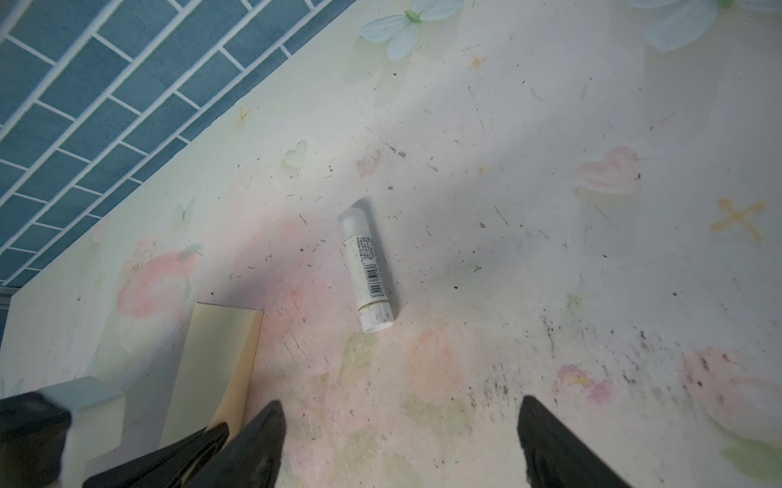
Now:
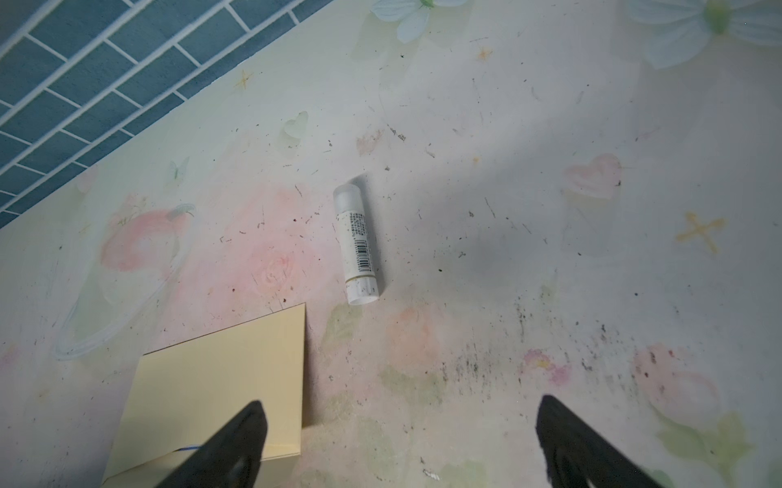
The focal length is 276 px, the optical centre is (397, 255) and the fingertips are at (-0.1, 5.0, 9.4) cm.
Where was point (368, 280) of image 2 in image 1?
[381, 306]
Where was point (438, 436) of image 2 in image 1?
[472, 469]
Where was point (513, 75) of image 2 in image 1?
[510, 78]
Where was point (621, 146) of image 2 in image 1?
[636, 137]
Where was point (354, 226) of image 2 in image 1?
[362, 251]
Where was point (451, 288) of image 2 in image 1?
[470, 305]
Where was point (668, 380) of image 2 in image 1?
[727, 387]
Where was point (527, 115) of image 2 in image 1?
[529, 116]
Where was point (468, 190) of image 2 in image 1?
[476, 201]
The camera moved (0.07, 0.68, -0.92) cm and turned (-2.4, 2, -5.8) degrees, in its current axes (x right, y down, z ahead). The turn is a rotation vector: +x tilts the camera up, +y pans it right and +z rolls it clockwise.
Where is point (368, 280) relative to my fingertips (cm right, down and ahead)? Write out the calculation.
In image 1: (381, 306)
Lens distortion: small, but non-square pixels can throw off triangulation
Depth by eye ≈ 21.7 cm
Right of the camera = (x − centre x) × depth ÷ focal length = (368 − 397) × 21.7 ÷ 276 = -2.3 cm
Down from the camera = (y − centre y) × depth ÷ focal length = (280 − 255) × 21.7 ÷ 276 = 2.0 cm
Offset = (right, down, depth) − fingertips = (-2.3, 2.0, 21.7) − (-0.1, 5.0, 9.4) = (-2.2, -3.0, 12.3) cm
Between the fingers? no
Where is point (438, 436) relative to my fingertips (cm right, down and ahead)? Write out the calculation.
In image 1: (472, 469)
Lens distortion: small
With the camera's turn undone = (472, 469) rotated by (2.4, -2, 5.8) degrees = (439, 455)
Shift in y = 455 − 436 = 19 px
Pixels from centre = 455 − 255 = 200 px
Depth = (focal length × move down − pixels from centre × move ahead) ÷ shift = (276 × 0.68 − 200 × (-0.92)) ÷ 19 = (187.68 − (-184)) ÷ 19 = 371.68 ÷ 19 = 19.6 cm
Right of the camera ≈ 2.9 cm
Down from the camera ≈ 12.0 cm
Offset = (right, down, depth) − fingertips = (2.9, 12.0, 19.6) − (-0.1, 5.0, 9.4) = (3.0, 7.0, 10.2) cm
Between the fingers? no
